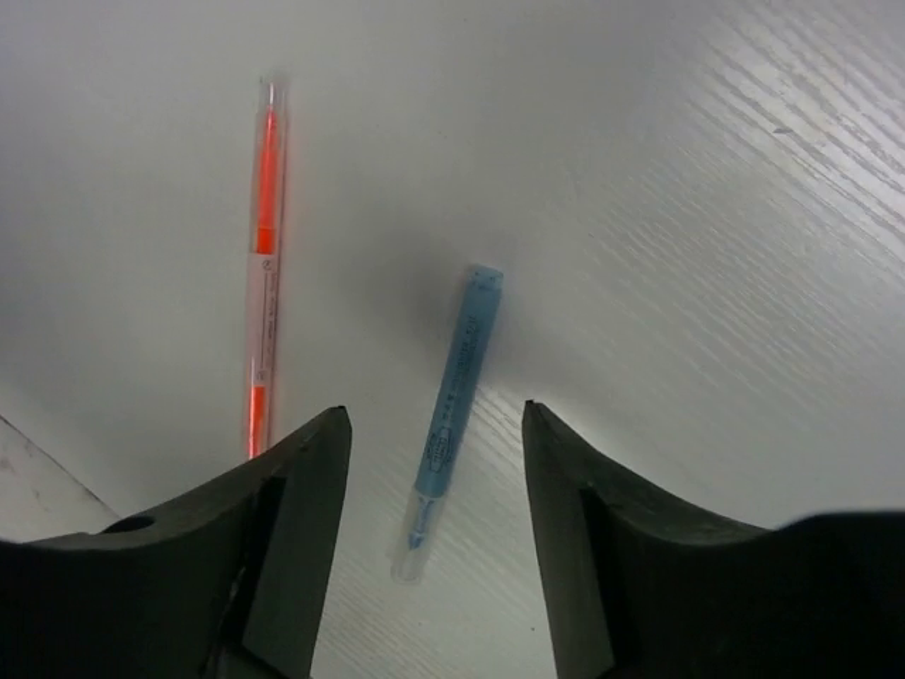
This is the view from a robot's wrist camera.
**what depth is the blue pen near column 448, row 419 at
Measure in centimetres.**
Roughly 19.0 cm.

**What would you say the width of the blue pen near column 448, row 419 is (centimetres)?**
I'd put it at 1.2 cm.

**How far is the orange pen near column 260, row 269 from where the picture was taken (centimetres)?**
The depth is 19.2 cm.

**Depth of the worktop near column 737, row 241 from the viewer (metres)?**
It's 0.159 m away.

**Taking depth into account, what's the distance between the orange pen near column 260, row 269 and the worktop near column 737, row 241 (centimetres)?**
~15.2 cm

